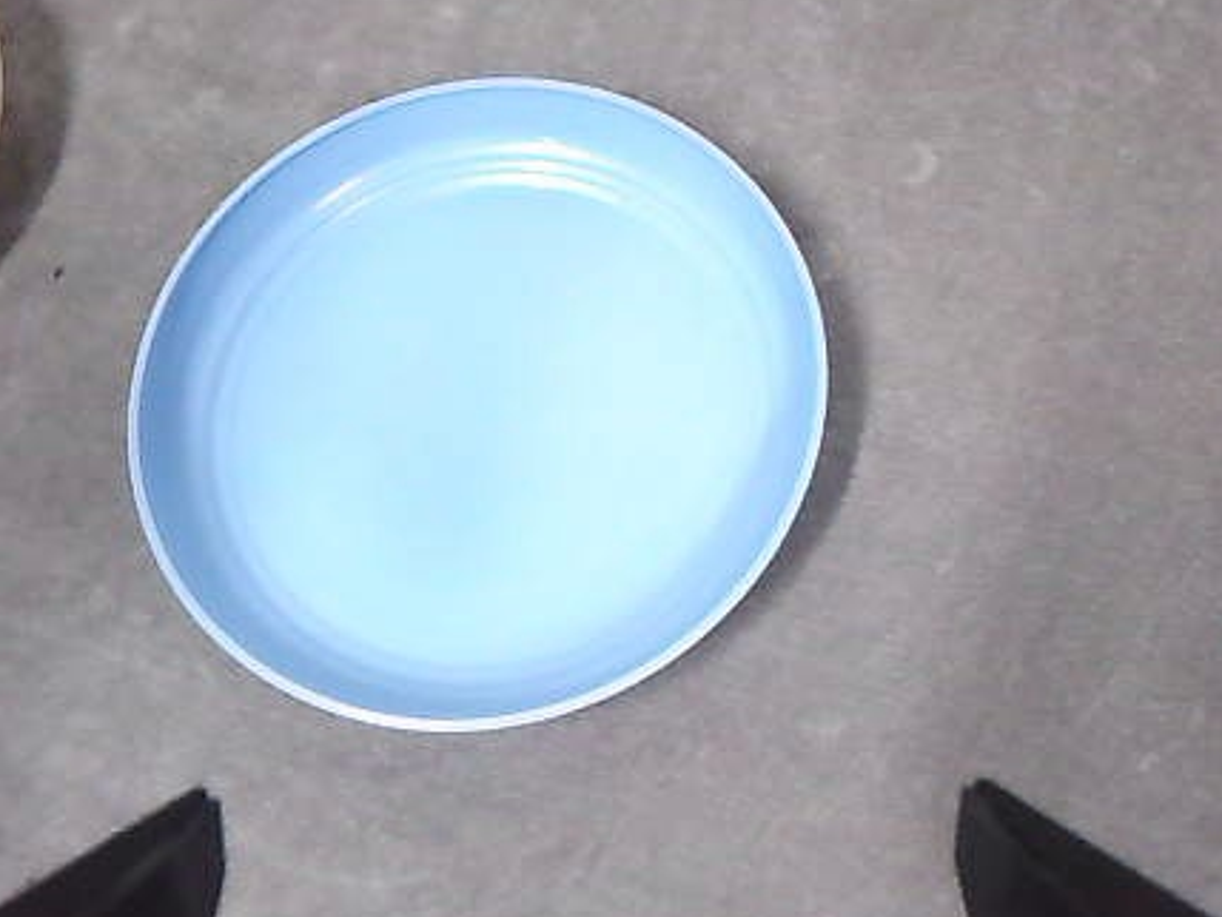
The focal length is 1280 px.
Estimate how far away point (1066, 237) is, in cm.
38.0
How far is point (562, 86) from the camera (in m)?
0.388
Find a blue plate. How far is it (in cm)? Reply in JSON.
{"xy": [482, 388], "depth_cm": 38.2}
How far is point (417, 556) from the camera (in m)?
0.367
